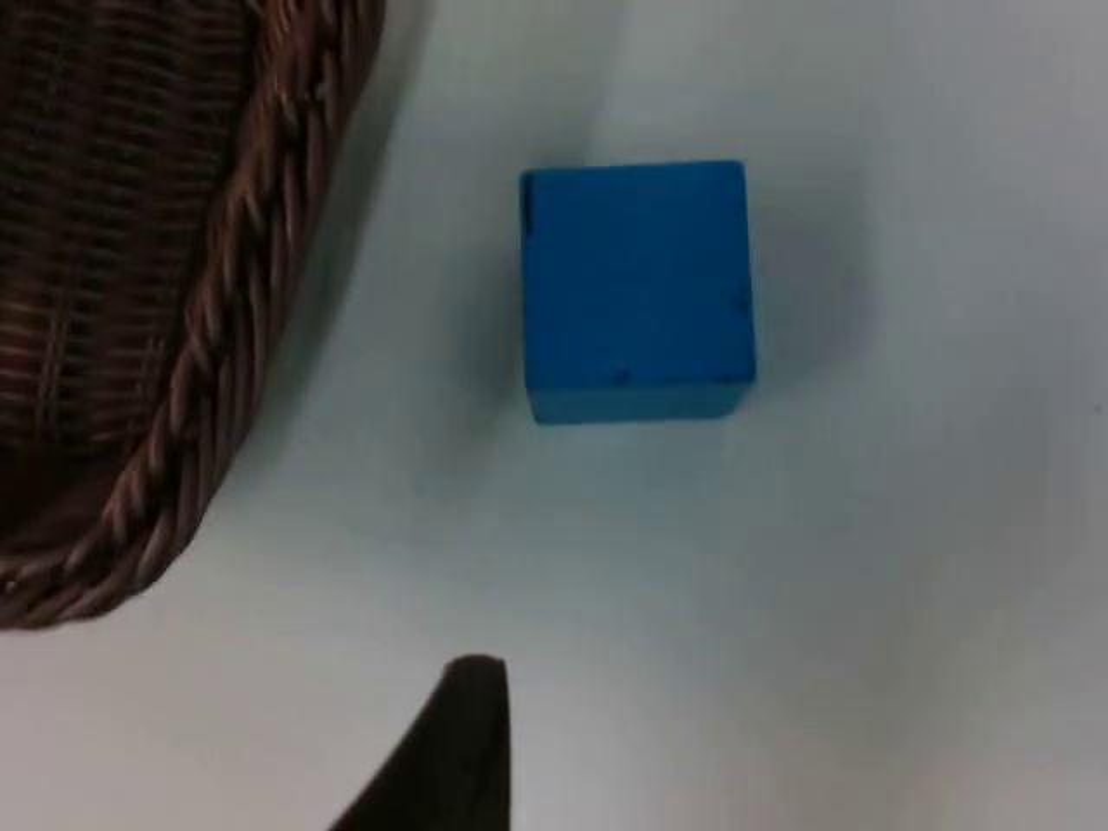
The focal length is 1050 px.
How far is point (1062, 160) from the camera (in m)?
0.281
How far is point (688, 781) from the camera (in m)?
0.258
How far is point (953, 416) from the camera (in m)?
0.271
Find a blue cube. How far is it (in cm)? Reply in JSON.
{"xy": [636, 251], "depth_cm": 23.0}
